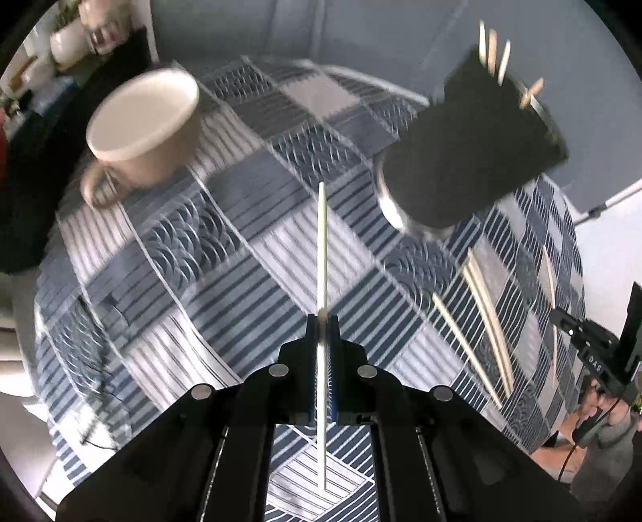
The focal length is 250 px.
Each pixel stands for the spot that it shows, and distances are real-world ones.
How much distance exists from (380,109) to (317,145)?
0.133 meters

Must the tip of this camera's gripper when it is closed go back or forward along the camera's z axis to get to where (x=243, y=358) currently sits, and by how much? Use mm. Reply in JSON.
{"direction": "forward", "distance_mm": 44}

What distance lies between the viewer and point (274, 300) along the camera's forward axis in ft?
0.634

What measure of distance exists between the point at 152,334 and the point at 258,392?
0.484 feet

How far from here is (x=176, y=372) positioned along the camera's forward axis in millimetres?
156

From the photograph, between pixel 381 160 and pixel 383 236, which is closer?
pixel 383 236

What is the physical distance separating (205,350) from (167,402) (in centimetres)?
6.0

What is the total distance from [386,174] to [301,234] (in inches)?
4.52

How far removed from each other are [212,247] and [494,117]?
0.783 feet

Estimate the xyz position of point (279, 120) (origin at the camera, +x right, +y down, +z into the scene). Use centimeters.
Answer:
(-4.7, -15.9, 24.3)

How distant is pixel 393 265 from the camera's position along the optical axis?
8.99 inches

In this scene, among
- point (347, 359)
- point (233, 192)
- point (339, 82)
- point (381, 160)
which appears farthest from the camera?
point (339, 82)

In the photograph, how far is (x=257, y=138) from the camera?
0.229m

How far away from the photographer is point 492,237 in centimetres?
28.3

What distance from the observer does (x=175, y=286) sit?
0.572 ft

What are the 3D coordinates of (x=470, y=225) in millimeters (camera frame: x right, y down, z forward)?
(193, -47, 274)

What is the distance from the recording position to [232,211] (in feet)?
0.665

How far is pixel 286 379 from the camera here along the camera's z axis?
0.250 feet

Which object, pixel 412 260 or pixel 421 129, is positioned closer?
pixel 421 129

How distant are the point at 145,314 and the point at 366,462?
0.234 meters

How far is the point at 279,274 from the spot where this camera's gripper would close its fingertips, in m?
0.080

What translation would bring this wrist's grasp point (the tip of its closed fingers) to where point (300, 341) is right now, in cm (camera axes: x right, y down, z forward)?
(-0.8, -0.2, -3.2)

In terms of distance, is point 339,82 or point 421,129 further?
point 339,82

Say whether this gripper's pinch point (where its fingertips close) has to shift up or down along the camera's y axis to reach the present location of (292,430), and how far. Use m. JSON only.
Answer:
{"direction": "down", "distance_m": 0.102}

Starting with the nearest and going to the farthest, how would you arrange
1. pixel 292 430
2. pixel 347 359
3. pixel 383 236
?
pixel 347 359, pixel 292 430, pixel 383 236

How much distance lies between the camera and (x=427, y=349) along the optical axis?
215mm

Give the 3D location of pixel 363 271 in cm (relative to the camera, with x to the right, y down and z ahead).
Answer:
(3.9, 0.9, 21.9)
